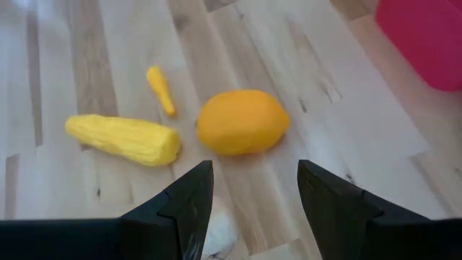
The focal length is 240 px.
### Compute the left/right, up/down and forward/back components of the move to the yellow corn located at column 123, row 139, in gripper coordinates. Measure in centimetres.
Move 10.6 centimetres left, 2.2 centimetres down and 8.9 centimetres forward.

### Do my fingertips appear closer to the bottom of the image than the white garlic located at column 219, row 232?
No.

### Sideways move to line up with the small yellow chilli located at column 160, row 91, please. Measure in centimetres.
Probably 8.6 centimetres left.

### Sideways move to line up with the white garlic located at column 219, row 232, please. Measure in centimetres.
Probably 2.1 centimetres left.

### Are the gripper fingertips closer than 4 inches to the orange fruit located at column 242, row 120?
Yes.

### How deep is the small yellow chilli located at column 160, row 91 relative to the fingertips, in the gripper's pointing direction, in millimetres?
That'd be 142 millimetres.

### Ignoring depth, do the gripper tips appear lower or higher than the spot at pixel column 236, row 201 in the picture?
The gripper tips are higher in the picture.

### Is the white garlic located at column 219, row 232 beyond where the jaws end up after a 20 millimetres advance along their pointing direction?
Yes.

